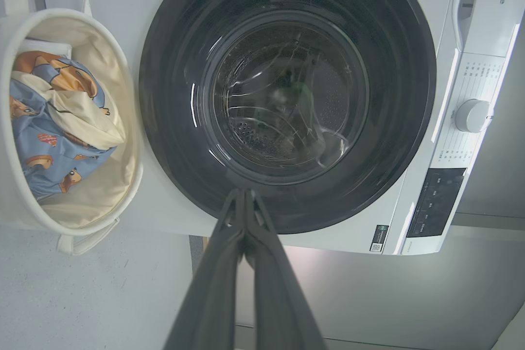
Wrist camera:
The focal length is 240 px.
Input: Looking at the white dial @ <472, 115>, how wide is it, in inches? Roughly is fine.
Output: 2 inches
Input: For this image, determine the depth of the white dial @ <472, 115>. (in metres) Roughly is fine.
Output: 0.39 metres
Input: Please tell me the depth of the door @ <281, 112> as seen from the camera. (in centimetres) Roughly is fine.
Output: 46 centimetres
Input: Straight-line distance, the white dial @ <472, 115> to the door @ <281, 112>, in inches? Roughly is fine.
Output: 13 inches
